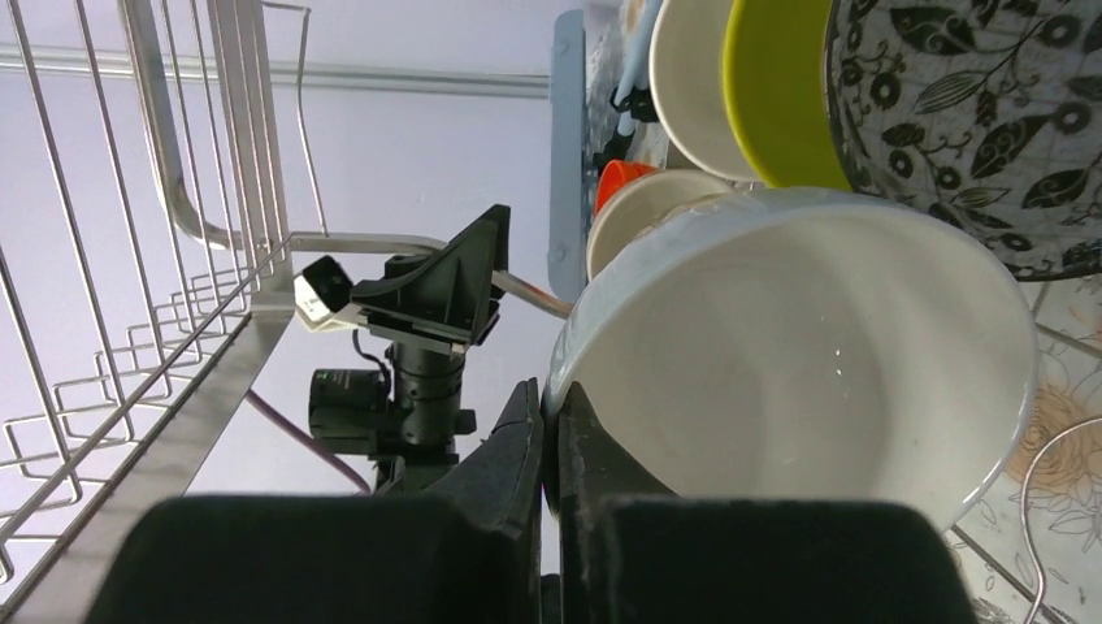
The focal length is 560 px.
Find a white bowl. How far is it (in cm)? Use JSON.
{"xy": [797, 345], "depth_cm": 16.9}
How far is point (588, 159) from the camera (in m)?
0.730
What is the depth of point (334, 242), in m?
0.389
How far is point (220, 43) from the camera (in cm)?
33.9
